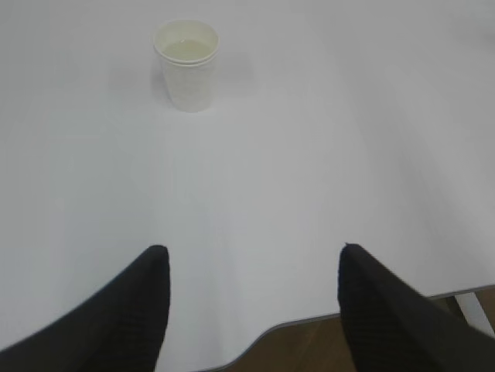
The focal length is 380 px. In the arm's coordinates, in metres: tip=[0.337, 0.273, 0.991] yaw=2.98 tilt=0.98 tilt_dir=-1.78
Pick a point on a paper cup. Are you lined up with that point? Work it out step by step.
Paper cup: at (186, 64)
Going straight down, the gripper lands: below the picture
Offset right in the picture ~ -0.056 m
Offset up in the picture ~ 0.275 m
Picture right, in the arm's axes = (cos(yaw), sin(yaw)) = (cos(2.98), sin(2.98)) = (-0.987, 0.161)
Picture up, in the arm's axes = (-sin(yaw), cos(yaw)) = (-0.161, -0.987)
Move = offset right * picture right + offset up * picture up = -0.056 * (-0.987, 0.161) + 0.275 * (-0.161, -0.987) = (0.011, -0.280) m
New position = tip + move = (0.337, 0.273) + (0.011, -0.280) = (0.348, -0.007) m
Length of the move = sqrt(0.011**2 + (-0.280)**2) = 0.280 m
Lined up (within 0.02 m)? 0.280 >= 0.02, so no
